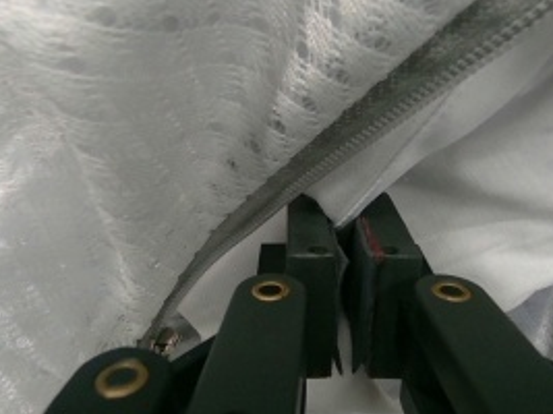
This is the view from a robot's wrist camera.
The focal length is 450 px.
How far away from the viewer does point (516, 183) sit?
10.0 centimetres
Work out how far point (491, 228) is from the camera's viewpoint.
10.5 centimetres
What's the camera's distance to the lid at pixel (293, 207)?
This photo doesn't show any lid.
Point to a white cloth, then give the depth in cm.
(514, 189), 10.1 centimetres
